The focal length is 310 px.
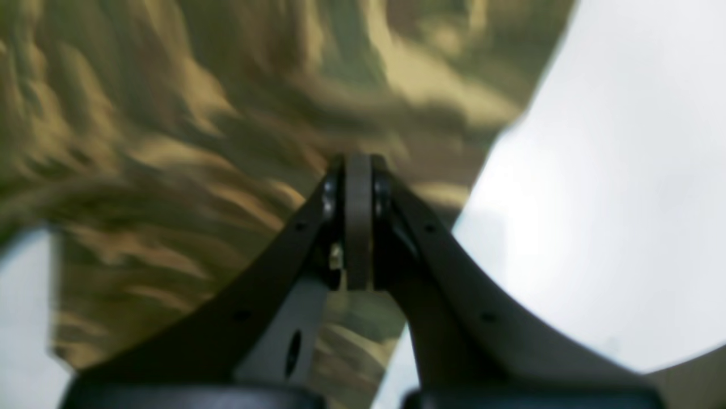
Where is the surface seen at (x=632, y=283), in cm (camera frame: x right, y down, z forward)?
(12.8, 3.7, 14.7)

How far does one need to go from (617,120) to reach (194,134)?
0.19m

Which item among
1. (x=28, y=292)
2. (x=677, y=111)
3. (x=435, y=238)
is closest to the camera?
(x=435, y=238)

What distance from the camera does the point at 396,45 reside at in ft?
0.43

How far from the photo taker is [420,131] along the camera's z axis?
13.8cm

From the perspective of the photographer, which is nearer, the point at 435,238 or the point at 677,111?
the point at 435,238

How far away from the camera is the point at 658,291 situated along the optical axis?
0.15m

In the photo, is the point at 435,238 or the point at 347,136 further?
the point at 347,136

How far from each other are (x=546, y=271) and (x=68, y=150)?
0.807ft

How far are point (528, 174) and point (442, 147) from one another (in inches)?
1.62

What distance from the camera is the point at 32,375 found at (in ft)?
0.63

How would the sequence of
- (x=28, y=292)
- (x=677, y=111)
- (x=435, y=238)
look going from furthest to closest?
(x=28, y=292), (x=677, y=111), (x=435, y=238)

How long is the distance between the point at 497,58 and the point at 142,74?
161 mm

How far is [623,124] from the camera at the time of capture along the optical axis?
0.13 meters

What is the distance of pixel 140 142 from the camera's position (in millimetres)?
152

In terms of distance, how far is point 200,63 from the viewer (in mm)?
142

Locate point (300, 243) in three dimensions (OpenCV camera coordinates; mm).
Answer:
(-16, 10, 78)

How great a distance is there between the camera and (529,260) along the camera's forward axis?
14.9 centimetres

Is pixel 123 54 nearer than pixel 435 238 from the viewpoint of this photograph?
No

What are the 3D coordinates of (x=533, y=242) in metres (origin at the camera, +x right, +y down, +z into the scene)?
(0.081, 0.018, 0.147)

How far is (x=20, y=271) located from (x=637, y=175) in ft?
1.08

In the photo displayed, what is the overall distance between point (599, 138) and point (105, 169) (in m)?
0.23

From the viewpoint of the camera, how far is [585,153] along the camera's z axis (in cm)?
13.6
